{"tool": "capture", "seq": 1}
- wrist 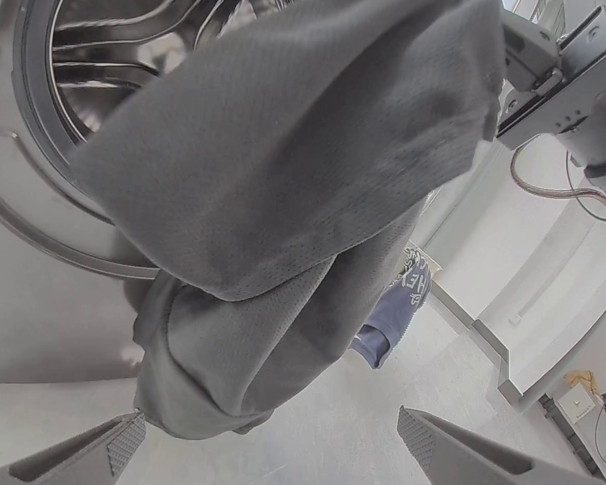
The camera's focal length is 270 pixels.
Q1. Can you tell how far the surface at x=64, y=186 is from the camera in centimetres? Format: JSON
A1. {"answer_cm": 17.6}

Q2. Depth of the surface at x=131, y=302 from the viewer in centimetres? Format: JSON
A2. {"answer_cm": 27.4}

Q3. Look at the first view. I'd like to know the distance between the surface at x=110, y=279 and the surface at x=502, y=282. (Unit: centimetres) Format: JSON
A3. {"answer_cm": 245.1}

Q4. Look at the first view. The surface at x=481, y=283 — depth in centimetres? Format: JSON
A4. {"answer_cm": 199.5}

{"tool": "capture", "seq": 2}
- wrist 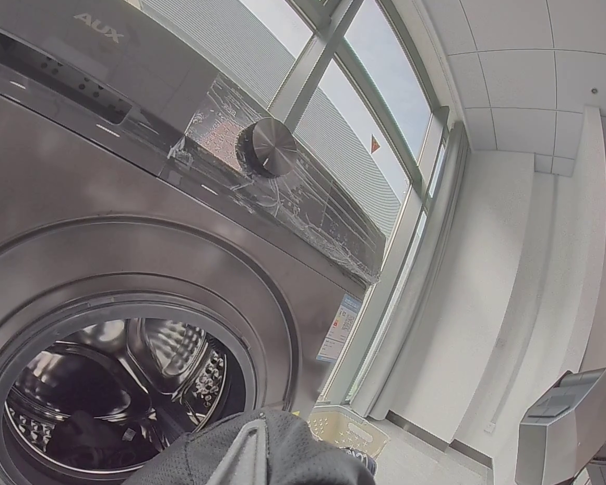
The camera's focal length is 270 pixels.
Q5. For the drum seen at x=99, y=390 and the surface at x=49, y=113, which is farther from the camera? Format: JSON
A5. {"answer": "drum seen at x=99, y=390"}

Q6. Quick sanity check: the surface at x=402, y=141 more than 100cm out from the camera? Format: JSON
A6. {"answer": true}

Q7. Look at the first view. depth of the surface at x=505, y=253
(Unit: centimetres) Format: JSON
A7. {"answer_cm": 190.0}

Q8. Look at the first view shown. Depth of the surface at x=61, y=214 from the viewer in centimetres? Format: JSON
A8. {"answer_cm": 18.5}

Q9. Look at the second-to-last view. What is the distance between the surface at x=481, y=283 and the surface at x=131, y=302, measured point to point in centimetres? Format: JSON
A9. {"answer_cm": 239.4}

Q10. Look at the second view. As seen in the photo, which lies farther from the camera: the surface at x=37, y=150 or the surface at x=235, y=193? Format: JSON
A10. {"answer": "surface at x=235, y=193"}

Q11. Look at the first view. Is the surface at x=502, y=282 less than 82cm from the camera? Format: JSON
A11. {"answer": false}

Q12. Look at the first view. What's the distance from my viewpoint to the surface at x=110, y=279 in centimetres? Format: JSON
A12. {"answer_cm": 24.1}

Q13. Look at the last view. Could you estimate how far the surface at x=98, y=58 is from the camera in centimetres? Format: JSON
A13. {"answer_cm": 14.2}

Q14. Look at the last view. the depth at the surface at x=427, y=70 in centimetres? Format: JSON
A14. {"answer_cm": 205.7}

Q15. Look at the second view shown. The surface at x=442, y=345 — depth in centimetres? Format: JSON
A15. {"answer_cm": 205.9}

